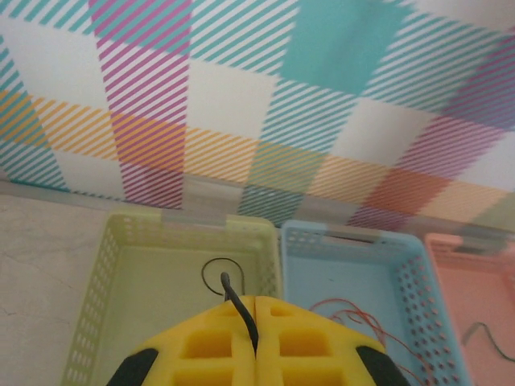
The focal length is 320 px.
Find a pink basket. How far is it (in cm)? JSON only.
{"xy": [475, 268], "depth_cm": 52.5}
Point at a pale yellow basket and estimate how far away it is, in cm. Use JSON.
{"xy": [146, 287], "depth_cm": 40.9}
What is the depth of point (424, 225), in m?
0.500
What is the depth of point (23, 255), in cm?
40.4
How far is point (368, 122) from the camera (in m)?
0.346
